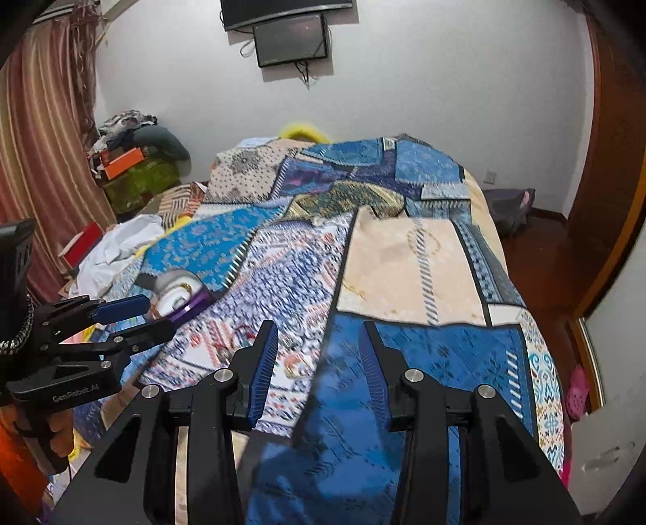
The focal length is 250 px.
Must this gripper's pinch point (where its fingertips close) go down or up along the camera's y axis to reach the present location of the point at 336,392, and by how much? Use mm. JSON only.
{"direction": "down", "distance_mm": 60}

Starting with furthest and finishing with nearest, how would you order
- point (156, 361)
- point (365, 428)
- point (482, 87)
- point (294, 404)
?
point (482, 87), point (156, 361), point (294, 404), point (365, 428)

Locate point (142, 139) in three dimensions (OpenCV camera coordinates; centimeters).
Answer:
(-113.3, -84.3, 119.4)

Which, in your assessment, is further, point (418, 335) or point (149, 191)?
point (149, 191)

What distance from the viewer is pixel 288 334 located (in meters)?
0.222

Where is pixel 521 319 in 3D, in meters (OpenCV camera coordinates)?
(0.234, 0.059, 0.205)

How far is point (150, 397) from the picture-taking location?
2.27 inches

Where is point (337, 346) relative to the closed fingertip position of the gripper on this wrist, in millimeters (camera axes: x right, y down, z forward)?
(19, 33, 80)

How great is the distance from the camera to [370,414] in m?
0.150

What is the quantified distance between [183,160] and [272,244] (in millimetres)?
1687

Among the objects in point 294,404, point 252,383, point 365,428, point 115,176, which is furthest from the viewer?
point 115,176

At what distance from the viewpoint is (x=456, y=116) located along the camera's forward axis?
1.095m

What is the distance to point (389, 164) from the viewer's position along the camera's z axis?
2.185 ft

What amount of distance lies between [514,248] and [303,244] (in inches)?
59.18

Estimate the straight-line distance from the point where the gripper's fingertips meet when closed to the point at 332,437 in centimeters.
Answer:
7.7

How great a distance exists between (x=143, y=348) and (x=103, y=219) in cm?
195.3

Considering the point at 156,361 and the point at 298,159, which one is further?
the point at 298,159

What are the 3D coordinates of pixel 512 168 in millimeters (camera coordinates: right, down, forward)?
(1336, -668, 1189)

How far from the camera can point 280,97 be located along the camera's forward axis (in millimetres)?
1235

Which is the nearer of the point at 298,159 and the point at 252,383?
the point at 252,383

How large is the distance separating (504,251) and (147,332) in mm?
1585

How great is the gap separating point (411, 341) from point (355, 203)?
0.341 meters

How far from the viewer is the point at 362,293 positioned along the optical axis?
26.3cm

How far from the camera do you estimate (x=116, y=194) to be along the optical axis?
1308mm

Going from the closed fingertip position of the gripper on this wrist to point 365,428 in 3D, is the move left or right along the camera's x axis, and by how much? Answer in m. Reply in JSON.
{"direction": "right", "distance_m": 0.033}

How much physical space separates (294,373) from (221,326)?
94 millimetres

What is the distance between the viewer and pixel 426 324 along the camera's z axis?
0.228m
